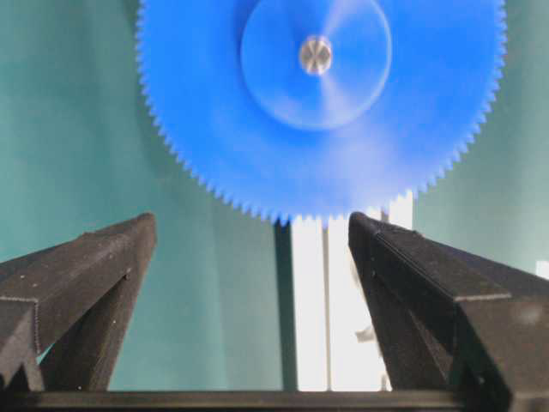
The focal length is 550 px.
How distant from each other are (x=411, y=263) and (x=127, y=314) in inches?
3.05

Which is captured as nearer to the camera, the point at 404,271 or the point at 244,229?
the point at 404,271

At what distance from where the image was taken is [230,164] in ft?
0.819

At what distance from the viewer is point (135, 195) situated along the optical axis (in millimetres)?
309

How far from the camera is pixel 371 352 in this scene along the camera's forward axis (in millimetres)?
302

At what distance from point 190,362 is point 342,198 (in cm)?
14.9

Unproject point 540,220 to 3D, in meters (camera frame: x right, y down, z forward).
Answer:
(0.148, 0.010, 0.291)

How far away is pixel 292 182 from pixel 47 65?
154 mm

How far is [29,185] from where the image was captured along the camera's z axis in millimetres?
313

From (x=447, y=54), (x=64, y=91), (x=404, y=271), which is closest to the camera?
(x=404, y=271)

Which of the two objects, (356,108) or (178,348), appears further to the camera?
(178,348)

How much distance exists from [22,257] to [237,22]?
0.144m

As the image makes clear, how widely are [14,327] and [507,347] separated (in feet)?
0.267

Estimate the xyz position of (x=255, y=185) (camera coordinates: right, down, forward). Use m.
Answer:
(-0.004, -0.008, 0.252)

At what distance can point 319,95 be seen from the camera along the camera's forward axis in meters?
0.227

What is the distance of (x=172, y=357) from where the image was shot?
0.329 m

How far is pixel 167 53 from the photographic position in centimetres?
23.7

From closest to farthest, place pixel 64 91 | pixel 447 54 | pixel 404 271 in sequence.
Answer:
pixel 404 271 → pixel 447 54 → pixel 64 91

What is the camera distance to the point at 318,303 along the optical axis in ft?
0.987

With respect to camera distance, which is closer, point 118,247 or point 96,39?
point 118,247

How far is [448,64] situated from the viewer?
226 millimetres

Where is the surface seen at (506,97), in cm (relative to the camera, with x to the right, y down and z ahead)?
(12.3, -5.3, 27.6)

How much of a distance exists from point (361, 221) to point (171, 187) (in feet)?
0.580
